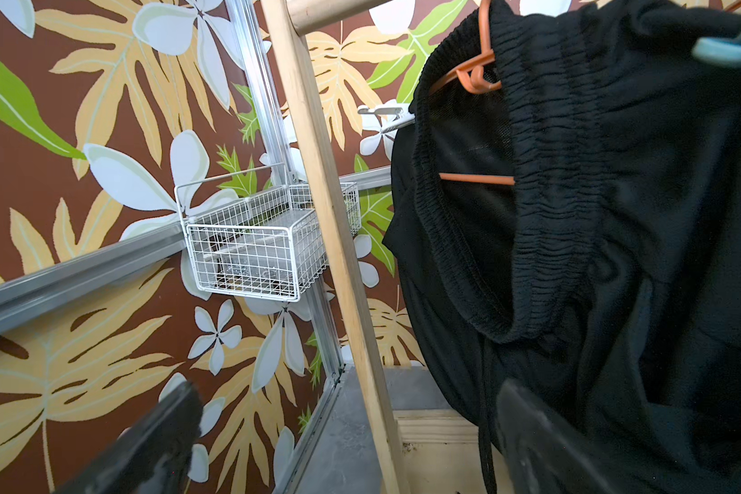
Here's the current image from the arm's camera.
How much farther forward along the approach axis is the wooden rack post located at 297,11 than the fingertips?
21.8 centimetres.
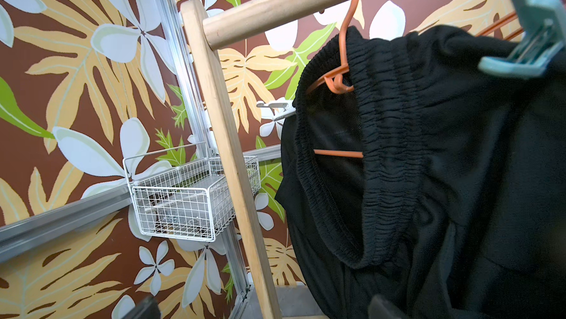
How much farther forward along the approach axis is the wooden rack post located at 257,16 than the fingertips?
21.1 centimetres.
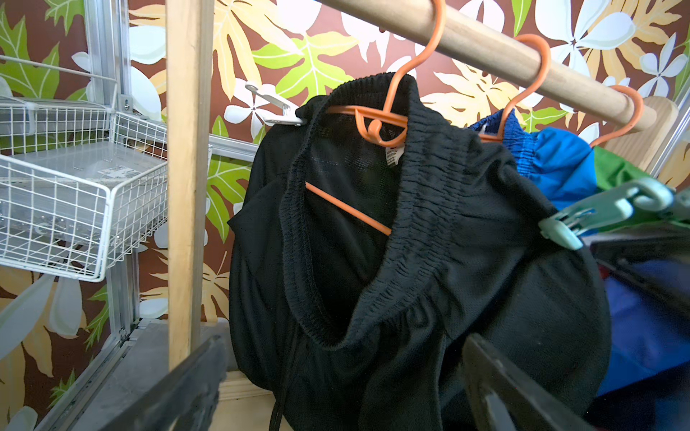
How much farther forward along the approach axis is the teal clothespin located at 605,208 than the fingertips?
4.4 centimetres.
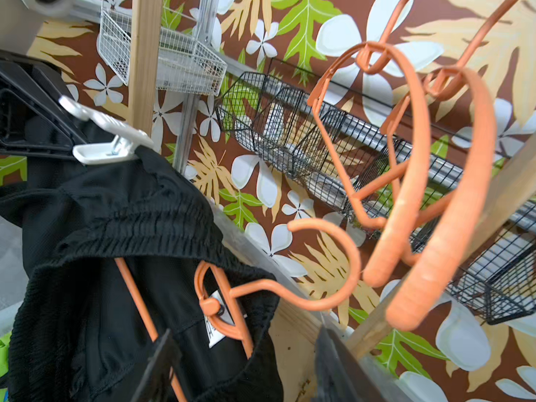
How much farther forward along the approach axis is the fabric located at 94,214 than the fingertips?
10.6 centimetres.
